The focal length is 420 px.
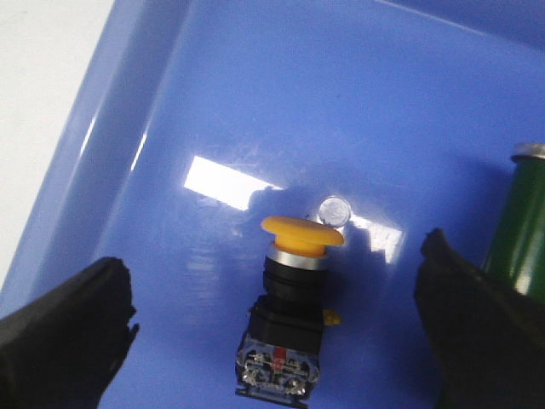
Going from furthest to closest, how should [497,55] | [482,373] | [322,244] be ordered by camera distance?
[497,55]
[322,244]
[482,373]

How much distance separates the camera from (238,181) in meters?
0.221

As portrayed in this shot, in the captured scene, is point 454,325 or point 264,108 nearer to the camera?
point 454,325

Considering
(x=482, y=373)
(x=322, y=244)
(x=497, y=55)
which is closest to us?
(x=482, y=373)

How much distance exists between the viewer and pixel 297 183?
219 millimetres

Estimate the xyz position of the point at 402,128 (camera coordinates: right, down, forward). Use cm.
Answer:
(6.7, -3.0, 21.7)

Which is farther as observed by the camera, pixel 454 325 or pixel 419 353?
pixel 419 353

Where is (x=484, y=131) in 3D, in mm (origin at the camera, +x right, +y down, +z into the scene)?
(106, -27, 211)

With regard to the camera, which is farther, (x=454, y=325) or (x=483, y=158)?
(x=483, y=158)

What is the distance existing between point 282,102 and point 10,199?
15.4 cm

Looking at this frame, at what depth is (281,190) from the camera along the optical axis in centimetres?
22.0

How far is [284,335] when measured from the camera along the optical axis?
0.187 m

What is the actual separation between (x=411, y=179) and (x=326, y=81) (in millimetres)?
68

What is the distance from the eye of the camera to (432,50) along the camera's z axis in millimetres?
219

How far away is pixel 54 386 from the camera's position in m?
0.073

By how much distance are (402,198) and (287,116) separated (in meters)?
0.073

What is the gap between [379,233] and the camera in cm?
21.4

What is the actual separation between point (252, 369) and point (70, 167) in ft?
0.413

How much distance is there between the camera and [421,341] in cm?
21.0

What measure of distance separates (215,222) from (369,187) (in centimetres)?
8.2

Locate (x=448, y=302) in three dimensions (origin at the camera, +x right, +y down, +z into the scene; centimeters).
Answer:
(3.8, 2.5, 9.2)

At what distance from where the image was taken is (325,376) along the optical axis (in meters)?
0.214

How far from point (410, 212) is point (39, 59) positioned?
215 mm
